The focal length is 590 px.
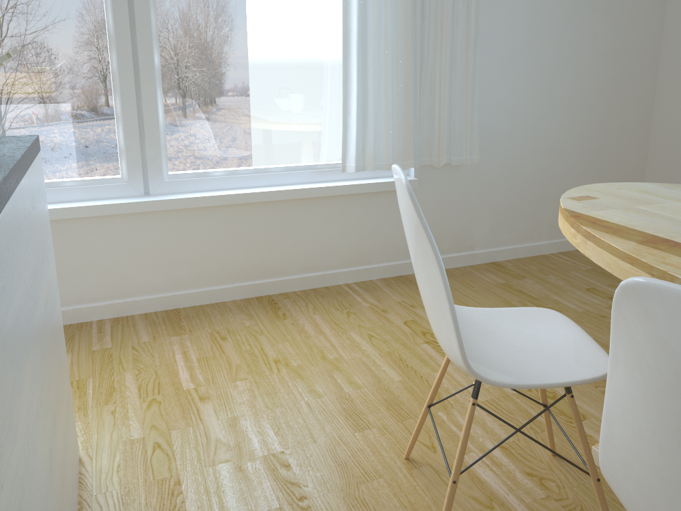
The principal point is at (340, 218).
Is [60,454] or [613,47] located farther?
[613,47]

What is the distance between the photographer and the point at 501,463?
1.71m

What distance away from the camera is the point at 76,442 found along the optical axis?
168cm

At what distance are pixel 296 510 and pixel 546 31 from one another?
2.79 m

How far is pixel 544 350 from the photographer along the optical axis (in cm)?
143

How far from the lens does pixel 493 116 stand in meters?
3.26

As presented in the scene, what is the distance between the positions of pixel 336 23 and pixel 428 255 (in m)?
1.98

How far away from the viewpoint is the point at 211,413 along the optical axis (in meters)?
1.96

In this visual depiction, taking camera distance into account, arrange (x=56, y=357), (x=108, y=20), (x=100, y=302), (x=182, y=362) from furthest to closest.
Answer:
(x=100, y=302)
(x=108, y=20)
(x=182, y=362)
(x=56, y=357)

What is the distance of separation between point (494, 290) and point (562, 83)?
130cm

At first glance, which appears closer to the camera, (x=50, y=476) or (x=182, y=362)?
(x=50, y=476)

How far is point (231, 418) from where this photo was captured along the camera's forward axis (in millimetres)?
1936

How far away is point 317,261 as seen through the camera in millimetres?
3055

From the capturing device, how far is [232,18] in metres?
2.71

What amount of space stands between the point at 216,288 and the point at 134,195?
1.92 ft

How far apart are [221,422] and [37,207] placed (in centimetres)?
95

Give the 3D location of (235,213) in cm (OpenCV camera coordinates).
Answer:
(-50, -2, 283)

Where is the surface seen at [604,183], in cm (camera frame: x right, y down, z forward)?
(91, -12, 203)

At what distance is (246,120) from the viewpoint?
2842 millimetres

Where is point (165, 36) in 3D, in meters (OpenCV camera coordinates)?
(-0.78, -0.81, 2.62)

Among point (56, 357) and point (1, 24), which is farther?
point (1, 24)

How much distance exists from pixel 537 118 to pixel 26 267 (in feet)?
9.67

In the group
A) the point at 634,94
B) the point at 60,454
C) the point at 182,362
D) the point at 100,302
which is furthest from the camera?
the point at 634,94
